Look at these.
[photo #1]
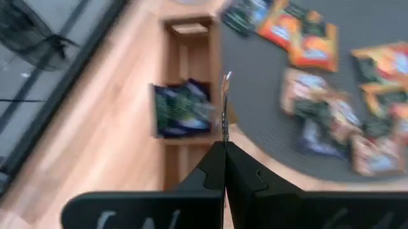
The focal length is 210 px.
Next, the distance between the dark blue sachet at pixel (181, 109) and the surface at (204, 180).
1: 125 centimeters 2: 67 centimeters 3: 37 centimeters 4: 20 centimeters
4: 20 centimeters
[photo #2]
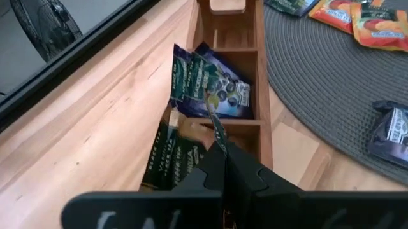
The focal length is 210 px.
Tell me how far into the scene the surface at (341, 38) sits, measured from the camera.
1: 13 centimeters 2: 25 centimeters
2: 25 centimeters
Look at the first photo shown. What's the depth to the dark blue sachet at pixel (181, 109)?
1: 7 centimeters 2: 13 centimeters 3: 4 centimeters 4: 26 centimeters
4: 26 centimeters
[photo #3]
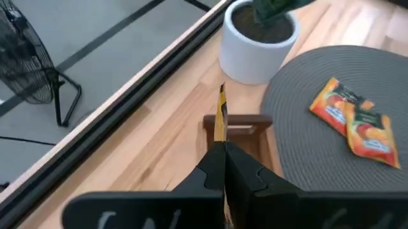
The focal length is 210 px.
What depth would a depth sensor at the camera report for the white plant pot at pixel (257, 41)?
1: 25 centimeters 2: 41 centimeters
1: 25 centimeters
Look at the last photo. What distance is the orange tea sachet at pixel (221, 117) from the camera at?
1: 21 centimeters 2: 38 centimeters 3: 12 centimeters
3: 12 centimeters
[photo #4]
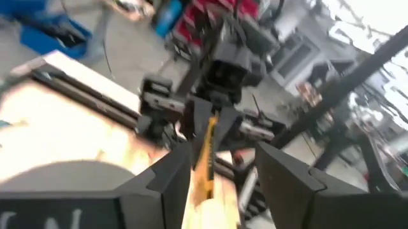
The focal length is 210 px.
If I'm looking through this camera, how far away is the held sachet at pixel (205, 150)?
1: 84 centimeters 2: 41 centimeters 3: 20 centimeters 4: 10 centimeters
3: 20 centimeters
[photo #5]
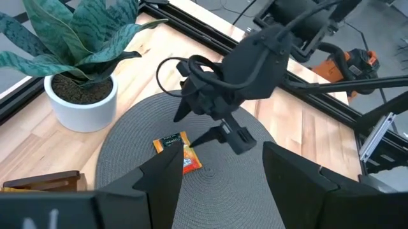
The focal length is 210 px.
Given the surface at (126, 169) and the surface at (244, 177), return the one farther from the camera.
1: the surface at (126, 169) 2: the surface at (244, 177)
2: the surface at (244, 177)
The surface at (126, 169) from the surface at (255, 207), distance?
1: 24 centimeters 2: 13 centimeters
1: 24 centimeters
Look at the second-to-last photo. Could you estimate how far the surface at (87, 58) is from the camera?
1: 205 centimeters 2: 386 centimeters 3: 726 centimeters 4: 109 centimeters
1: 205 centimeters
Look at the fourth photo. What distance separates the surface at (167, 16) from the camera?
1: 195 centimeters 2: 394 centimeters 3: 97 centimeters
2: 394 centimeters
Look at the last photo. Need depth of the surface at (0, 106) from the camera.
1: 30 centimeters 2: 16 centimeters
1: 30 centimeters
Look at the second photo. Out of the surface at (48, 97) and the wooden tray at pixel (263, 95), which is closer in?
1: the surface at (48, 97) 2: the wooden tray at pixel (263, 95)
2: the wooden tray at pixel (263, 95)
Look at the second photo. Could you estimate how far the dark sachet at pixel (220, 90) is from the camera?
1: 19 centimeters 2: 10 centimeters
1: 19 centimeters
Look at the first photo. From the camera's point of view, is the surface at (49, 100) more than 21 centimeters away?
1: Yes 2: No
1: Yes
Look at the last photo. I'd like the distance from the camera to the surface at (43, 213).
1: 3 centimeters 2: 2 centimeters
1: 3 centimeters
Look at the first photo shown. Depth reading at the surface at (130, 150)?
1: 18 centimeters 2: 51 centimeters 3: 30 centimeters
3: 30 centimeters
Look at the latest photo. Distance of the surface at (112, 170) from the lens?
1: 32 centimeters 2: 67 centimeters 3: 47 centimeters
1: 32 centimeters
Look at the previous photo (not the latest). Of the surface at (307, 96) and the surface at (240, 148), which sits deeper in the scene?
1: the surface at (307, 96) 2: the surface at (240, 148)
1: the surface at (307, 96)
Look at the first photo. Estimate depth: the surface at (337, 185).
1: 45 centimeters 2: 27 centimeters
2: 27 centimeters
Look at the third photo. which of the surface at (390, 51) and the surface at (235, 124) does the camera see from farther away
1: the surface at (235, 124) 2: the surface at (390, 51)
2: the surface at (390, 51)
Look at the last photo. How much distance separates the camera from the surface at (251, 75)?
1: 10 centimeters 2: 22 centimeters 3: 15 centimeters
2: 22 centimeters
